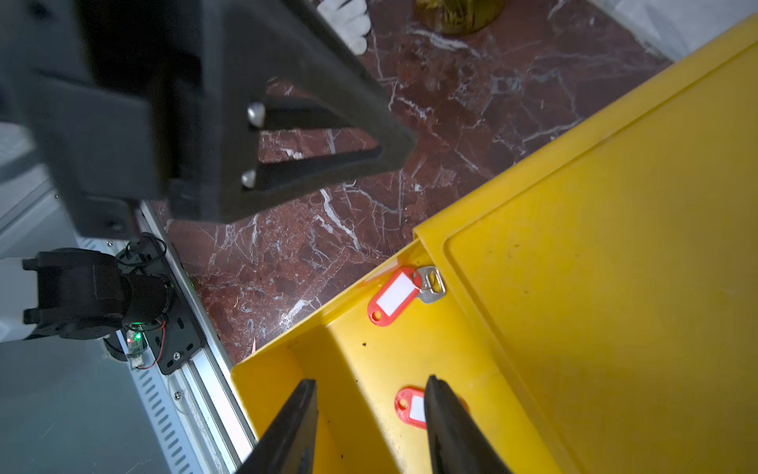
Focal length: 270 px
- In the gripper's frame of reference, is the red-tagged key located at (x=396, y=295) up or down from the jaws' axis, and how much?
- 3.6 cm down
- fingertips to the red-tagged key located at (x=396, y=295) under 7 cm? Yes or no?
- No
